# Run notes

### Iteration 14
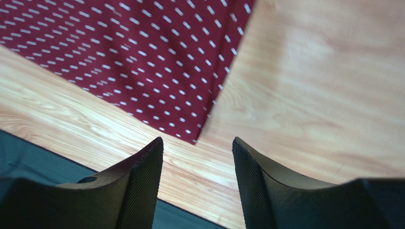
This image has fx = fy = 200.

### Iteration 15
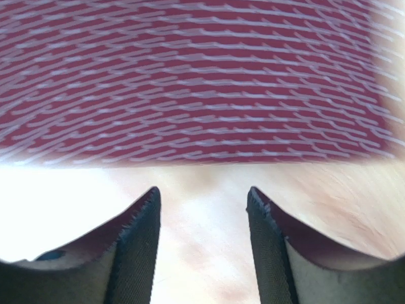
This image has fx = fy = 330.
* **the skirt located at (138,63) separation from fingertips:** 13 centimetres
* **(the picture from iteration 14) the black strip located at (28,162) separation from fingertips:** 34 centimetres

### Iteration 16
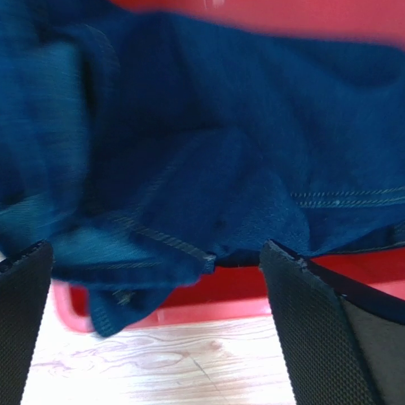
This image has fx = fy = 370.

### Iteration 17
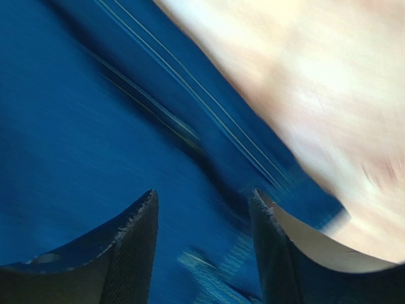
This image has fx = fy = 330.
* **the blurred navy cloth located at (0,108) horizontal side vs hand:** left
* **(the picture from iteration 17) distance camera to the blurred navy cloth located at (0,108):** 21 centimetres
